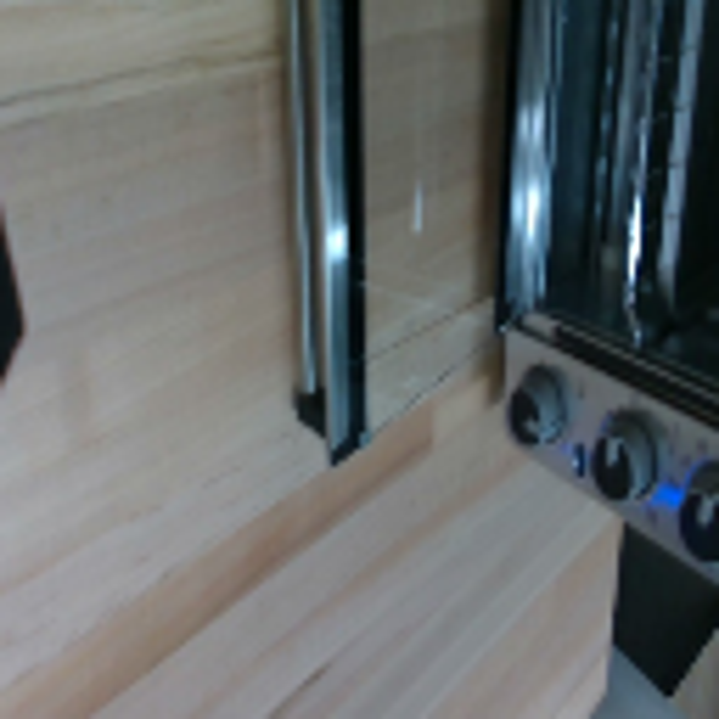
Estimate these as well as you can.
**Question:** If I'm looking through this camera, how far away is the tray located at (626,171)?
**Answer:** 52.7 centimeters.

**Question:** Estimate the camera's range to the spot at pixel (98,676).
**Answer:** 36.4 centimeters.

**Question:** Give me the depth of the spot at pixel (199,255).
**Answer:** 35.4 centimeters.

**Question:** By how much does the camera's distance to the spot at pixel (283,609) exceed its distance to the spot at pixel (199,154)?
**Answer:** 9.9 centimeters.

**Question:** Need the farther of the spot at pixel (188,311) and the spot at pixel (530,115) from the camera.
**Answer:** The spot at pixel (530,115).

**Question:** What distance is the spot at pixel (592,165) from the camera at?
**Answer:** 53.2 centimeters.

